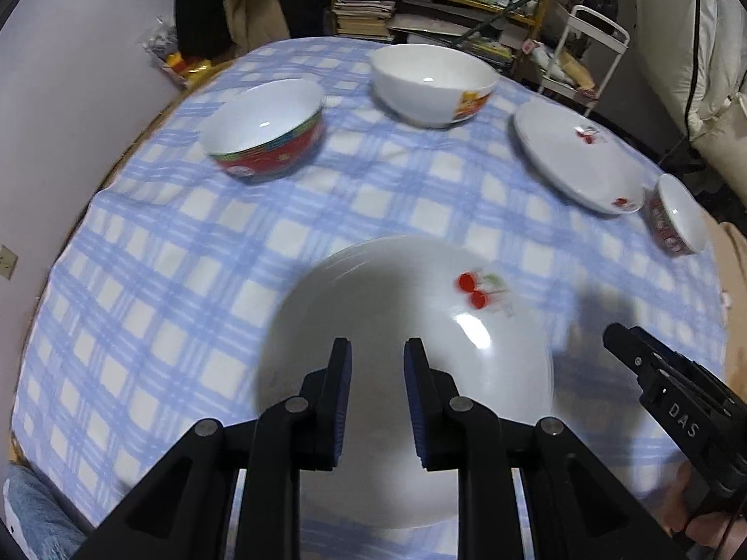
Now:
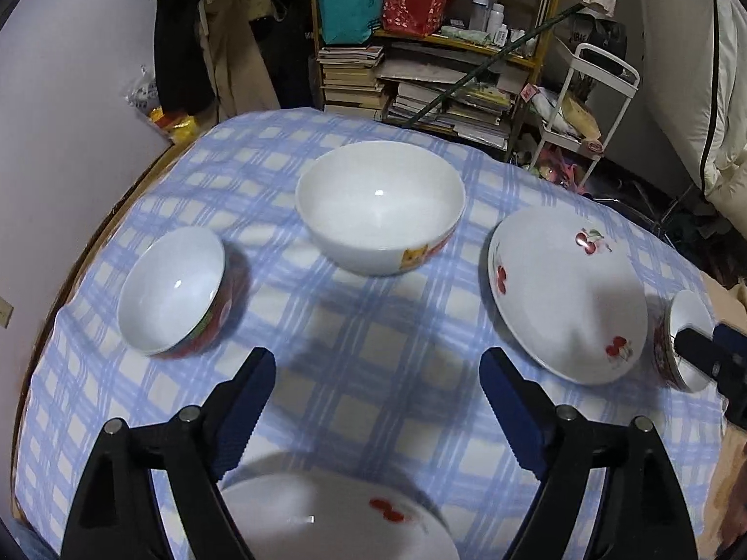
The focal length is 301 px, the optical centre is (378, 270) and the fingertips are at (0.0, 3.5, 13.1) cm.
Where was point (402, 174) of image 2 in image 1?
[444, 66]
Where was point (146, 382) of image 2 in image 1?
[212, 215]
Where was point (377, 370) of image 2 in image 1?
[444, 182]
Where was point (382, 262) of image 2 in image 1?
[440, 106]
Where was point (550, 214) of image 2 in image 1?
[555, 110]
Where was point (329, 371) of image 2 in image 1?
[405, 184]
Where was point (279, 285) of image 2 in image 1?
[353, 130]
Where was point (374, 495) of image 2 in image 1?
[458, 272]
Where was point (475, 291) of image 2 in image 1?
[507, 146]
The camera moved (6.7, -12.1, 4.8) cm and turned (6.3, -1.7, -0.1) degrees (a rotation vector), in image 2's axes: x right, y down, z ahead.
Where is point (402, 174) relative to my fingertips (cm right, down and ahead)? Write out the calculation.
In image 1: (444, 66)
Lens distortion: too large to triangulate
Depth ≈ 27.6 cm
Right of the camera ≈ 2.3 cm
Down from the camera ≈ -9.2 cm
From the fingertips = (right, down, depth) − fingertips = (2.3, -9.2, 27.6) − (0.0, 3.5, 13.1) = (2.3, -12.7, 14.5) cm
Between the fingers? no
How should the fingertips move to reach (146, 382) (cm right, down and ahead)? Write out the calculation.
In image 1: (212, 215)
Lens distortion: too large to triangulate
Depth ≈ 18.9 cm
Right of the camera ≈ -20.2 cm
Down from the camera ≈ 9.8 cm
From the fingertips = (right, down, depth) − fingertips = (-20.2, 9.8, 18.9) − (0.0, 3.5, 13.1) = (-20.2, 6.3, 5.8) cm
Between the fingers? no
